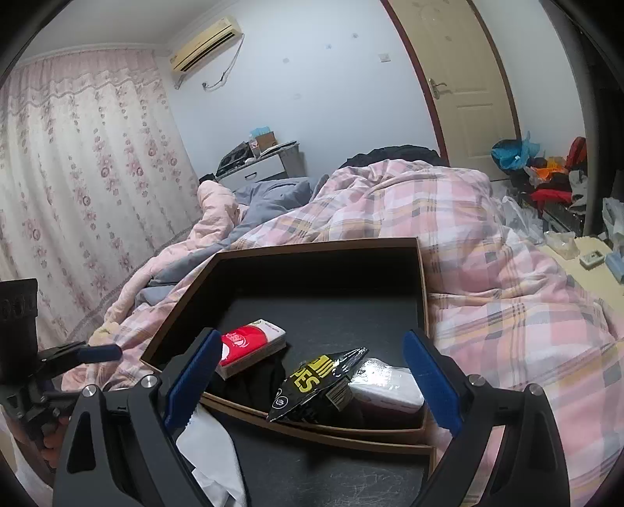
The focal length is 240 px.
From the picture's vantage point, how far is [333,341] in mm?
284

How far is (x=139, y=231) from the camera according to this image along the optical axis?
1.34 metres

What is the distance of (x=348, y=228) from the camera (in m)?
0.37

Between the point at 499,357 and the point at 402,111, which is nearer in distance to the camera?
the point at 499,357

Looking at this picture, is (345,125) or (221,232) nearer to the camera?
(221,232)

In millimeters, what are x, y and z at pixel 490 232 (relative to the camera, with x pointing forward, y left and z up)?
(226, -213, 41)

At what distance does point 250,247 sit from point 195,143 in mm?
2253

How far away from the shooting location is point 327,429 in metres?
0.14

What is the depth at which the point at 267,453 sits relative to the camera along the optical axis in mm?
176

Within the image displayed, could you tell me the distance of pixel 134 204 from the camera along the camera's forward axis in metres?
1.30

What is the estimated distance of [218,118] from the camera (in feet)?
6.10

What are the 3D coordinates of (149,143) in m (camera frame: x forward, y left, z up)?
(1.397, 1.266, 0.973)

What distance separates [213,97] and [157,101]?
1.821 ft

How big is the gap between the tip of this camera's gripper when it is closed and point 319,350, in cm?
16.3

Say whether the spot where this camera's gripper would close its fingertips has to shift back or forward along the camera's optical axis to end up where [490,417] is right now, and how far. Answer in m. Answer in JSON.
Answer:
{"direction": "back", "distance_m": 0.083}

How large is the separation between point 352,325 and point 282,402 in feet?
0.57

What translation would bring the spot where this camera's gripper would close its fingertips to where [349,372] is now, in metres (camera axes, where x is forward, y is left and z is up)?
(0.010, -0.023, -0.030)

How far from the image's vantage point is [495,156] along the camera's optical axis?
132.7 centimetres

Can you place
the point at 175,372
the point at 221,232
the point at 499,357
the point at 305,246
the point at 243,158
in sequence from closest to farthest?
the point at 175,372 < the point at 499,357 < the point at 305,246 < the point at 221,232 < the point at 243,158

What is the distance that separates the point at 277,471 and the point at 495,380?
196 mm

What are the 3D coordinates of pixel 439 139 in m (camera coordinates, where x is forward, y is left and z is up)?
(1.609, -1.082, 1.077)

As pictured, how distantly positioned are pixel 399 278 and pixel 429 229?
7.8 centimetres

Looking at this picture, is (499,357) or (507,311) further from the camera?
(507,311)

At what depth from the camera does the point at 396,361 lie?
0.24 metres

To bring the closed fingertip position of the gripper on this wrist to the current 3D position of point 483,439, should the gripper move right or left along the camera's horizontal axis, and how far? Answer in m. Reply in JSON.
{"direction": "right", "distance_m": 0.047}

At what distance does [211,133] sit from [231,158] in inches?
15.91

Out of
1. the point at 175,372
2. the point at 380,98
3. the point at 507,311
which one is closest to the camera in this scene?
the point at 175,372
